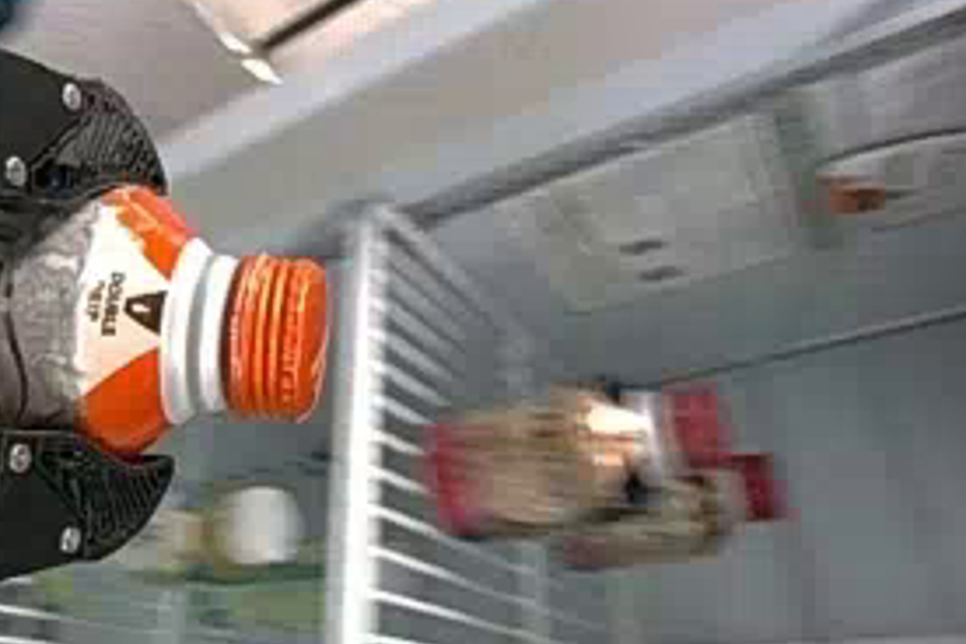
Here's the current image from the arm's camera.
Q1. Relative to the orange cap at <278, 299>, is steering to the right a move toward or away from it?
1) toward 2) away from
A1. 2) away from

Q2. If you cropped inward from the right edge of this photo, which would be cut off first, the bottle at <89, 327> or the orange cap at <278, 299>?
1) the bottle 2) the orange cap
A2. 2) the orange cap

